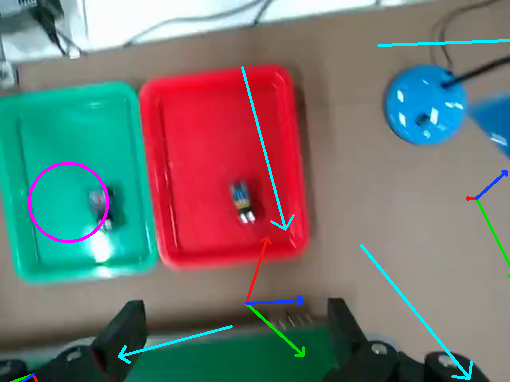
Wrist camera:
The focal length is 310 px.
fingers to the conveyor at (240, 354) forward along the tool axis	12.7 in.
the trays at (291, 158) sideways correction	Right: 2.7 in.
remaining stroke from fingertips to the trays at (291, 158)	15.3 in.
